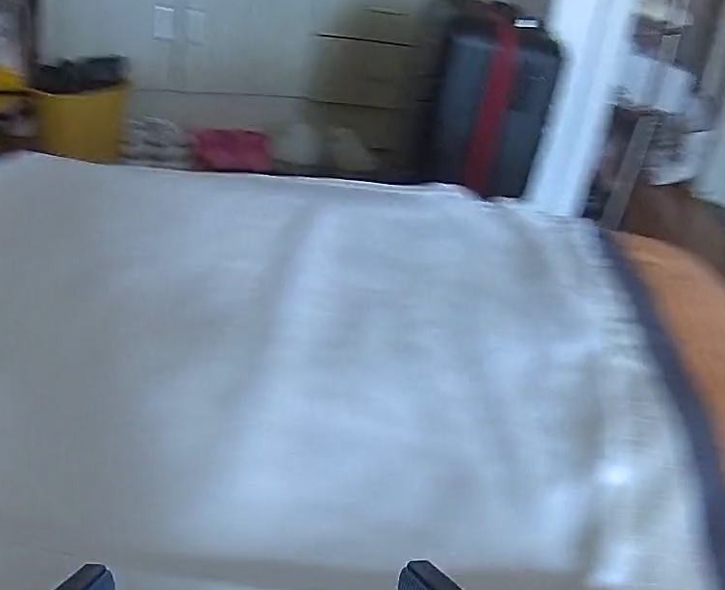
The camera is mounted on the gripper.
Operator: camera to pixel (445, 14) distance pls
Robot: About 117.8 cm.
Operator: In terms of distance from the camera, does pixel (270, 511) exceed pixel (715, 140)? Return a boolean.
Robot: False
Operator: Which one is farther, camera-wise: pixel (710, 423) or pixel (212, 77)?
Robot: Pixel (212, 77).
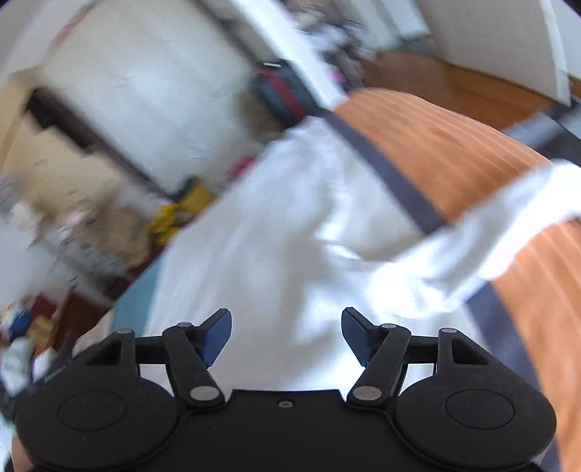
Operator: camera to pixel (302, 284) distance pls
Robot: About 32.7 cm.
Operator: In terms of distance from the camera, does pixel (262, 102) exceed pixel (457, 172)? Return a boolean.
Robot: True
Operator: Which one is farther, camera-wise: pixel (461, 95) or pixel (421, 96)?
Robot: Pixel (421, 96).
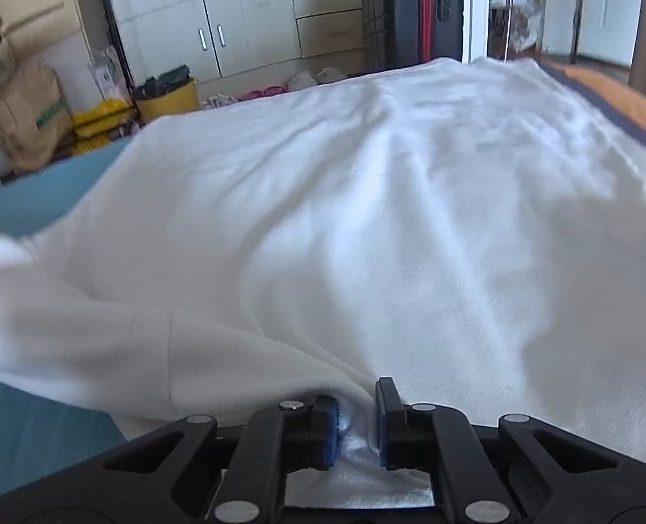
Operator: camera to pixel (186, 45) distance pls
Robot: About 152.7 cm.
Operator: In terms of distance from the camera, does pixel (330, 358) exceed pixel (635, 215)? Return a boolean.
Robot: False
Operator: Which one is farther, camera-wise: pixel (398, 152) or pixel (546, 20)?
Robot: Pixel (546, 20).
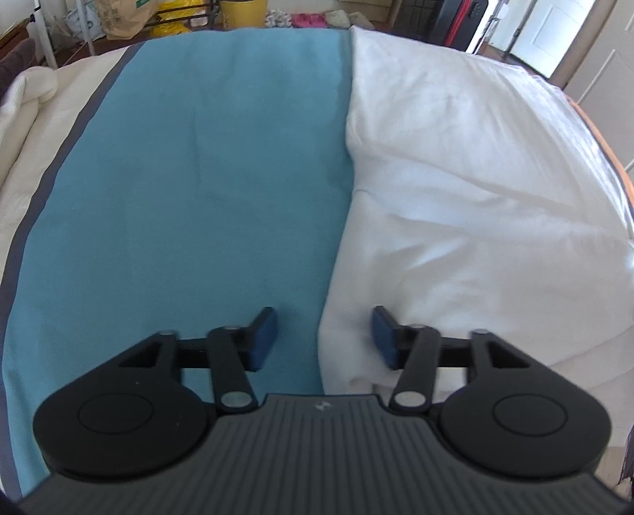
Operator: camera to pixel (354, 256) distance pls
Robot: About 19.0 cm.
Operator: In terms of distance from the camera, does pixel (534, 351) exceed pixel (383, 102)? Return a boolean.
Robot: False
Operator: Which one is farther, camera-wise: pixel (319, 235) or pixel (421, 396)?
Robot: Pixel (319, 235).
